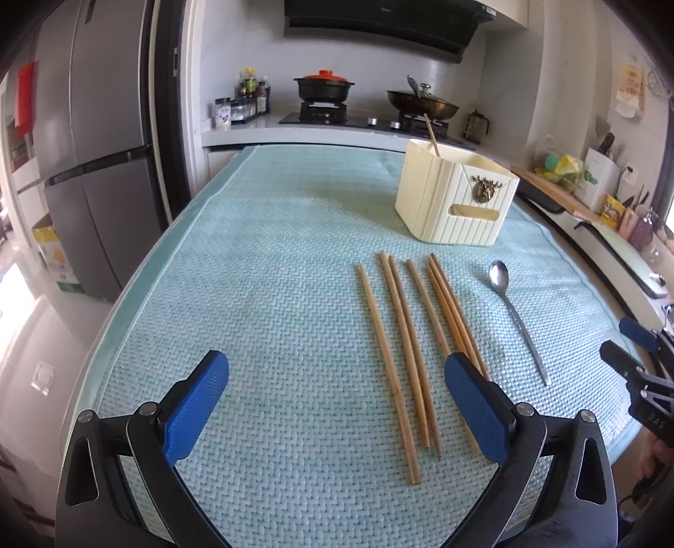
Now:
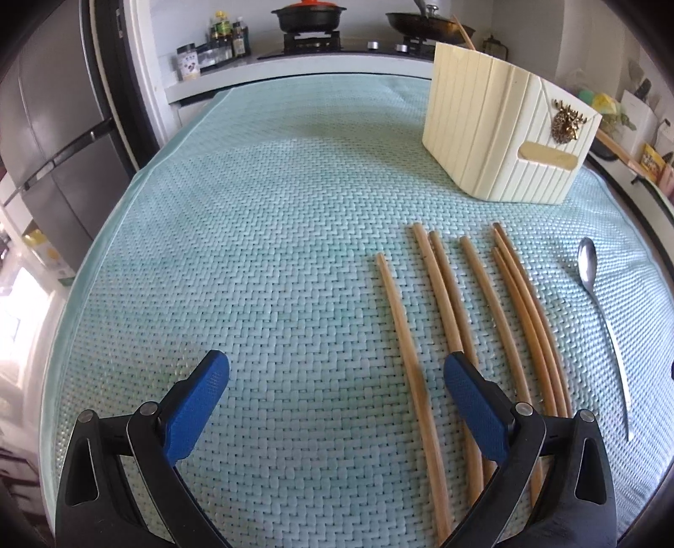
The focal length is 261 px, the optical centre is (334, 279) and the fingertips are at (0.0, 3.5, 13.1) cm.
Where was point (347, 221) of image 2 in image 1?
[342, 248]
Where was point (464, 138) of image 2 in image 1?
[416, 203]
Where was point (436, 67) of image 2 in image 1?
[406, 156]
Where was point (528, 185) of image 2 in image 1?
[459, 232]
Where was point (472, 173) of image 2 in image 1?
[420, 225]
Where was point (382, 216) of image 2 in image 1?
[363, 247]
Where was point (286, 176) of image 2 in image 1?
[306, 221]
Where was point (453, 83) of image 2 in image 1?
[413, 169]
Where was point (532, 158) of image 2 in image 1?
[459, 214]
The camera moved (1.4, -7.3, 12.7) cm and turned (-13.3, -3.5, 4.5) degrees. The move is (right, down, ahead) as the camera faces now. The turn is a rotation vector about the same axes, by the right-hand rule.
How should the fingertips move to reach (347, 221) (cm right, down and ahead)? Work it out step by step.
In image 1: (342, 248)
Lens distortion: small
With the camera's turn undone = (342, 248) rotated by (13.3, 3.5, -4.5) degrees = (354, 182)
Parallax in y = 182 - 221 = -39 px
Pixels from centre = 182 - 279 = -97 px
Depth = (focal length × move down - pixels from centre × move ahead) / parallax = (261 × (-7.3) - (-97) × 12.7) / (-39) = (-1905.3 - (-1231.9)) / (-39) = -673.4 / (-39) = 17.3 cm
Right of the camera = (x - centre x) × depth / focal length = (347 - 334) × 17.3 / 261 = 0.9 cm
Down from the camera = (y - centre y) × depth / focal length = (221 - 279) × 17.3 / 261 = -3.8 cm
Offset = (right, down, depth) - fingertips = (0.9, -3.8, 17.3) - (0.0, 3.5, 13.1) = (0.9, -7.3, 4.2) cm
Is that point where the fingertips would close? no
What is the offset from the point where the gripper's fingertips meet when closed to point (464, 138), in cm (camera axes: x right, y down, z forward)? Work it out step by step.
In image 1: (416, 203)
Lens distortion: too large to triangulate
Depth by eye ≈ 17.7 cm
Right of the camera ≈ 11.0 cm
Down from the camera ≈ -11.8 cm
Offset = (right, down, depth) - fingertips = (11.0, -11.8, 17.7) - (0.0, 3.5, 13.1) = (11.0, -15.3, 4.6) cm
Is that point where the fingertips would close? no
